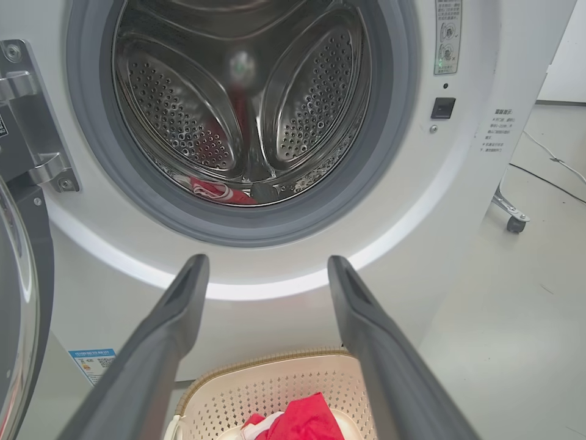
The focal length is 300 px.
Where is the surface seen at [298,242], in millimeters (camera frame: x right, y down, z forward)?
(6, 30, 372)

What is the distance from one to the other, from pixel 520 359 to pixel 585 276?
411 mm

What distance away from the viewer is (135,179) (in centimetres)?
28.9

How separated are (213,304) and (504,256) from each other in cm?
83.4

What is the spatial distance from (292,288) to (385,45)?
0.29m

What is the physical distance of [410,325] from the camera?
48.6cm

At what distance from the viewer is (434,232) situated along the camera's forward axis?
37.4 centimetres

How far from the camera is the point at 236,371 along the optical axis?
39.0 centimetres

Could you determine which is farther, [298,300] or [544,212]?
[544,212]

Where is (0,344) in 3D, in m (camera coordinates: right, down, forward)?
(-0.200, 0.086, 0.184)

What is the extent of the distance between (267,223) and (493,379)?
522 mm

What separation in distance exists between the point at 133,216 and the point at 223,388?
0.26 m

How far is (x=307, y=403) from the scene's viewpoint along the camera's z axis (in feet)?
1.35

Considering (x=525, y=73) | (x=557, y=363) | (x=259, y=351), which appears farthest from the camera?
(x=557, y=363)

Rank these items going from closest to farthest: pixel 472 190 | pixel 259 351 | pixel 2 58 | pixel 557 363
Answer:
pixel 2 58
pixel 472 190
pixel 259 351
pixel 557 363

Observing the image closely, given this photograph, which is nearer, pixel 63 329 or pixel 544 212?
pixel 63 329

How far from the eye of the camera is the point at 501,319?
669 mm

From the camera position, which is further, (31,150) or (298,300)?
(298,300)

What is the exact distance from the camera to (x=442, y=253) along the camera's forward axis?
398 mm

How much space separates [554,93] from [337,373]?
9.448 ft

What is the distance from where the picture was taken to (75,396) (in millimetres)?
464

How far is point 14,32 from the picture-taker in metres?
0.20

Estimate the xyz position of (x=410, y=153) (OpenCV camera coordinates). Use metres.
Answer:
(0.126, -0.071, 0.325)
